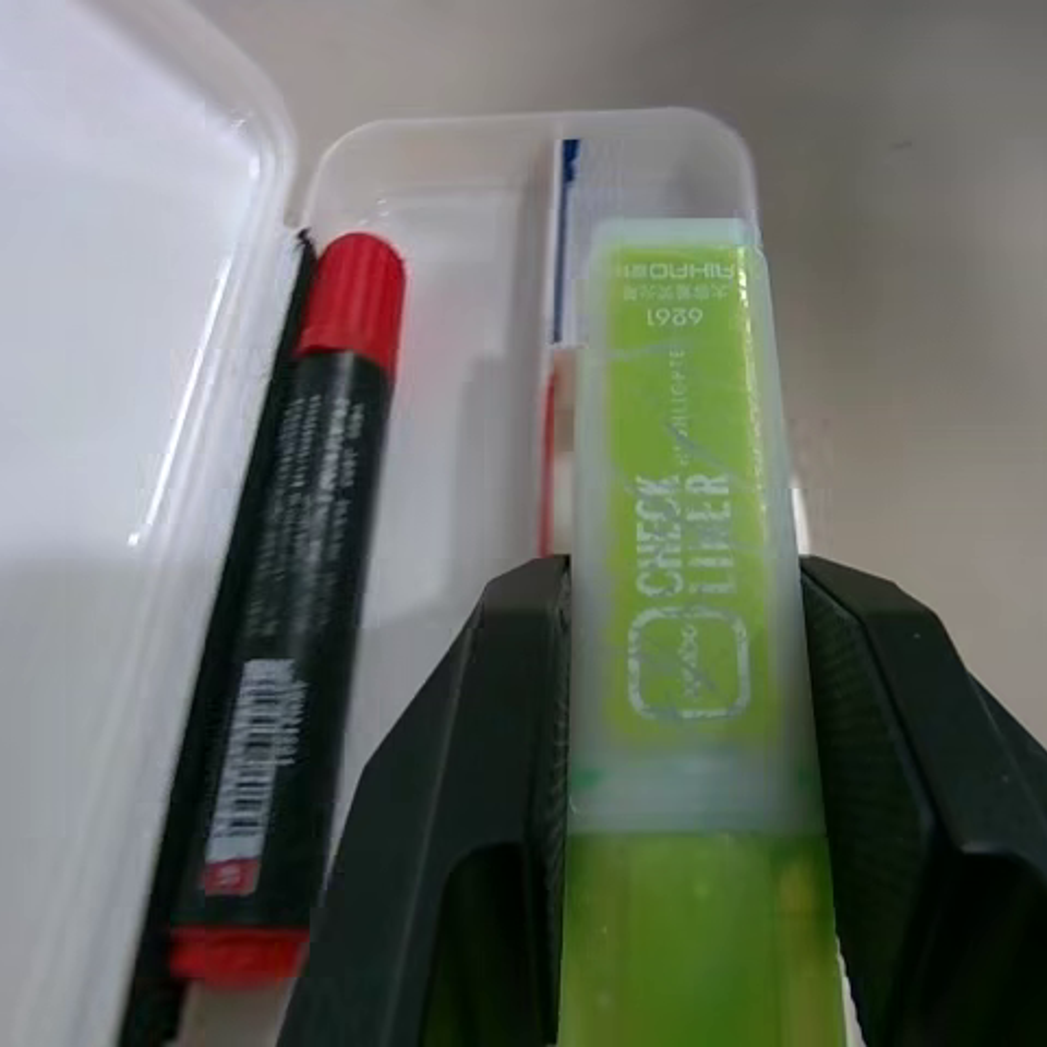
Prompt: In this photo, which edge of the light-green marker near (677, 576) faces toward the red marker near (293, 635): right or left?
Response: Left.

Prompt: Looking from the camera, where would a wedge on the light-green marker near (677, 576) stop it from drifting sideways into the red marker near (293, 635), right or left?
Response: Left.

